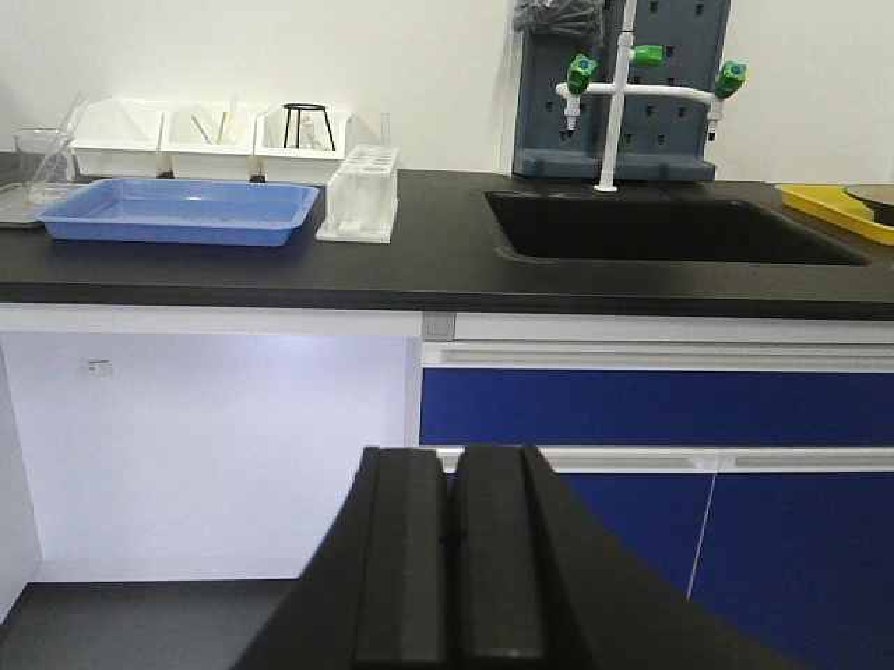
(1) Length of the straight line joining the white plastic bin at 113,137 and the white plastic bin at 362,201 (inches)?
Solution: Somewhere around 26.9 inches.
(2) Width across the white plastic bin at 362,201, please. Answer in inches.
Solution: Probably around 3.6 inches.
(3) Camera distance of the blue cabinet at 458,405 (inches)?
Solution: 33.3 inches from the camera.
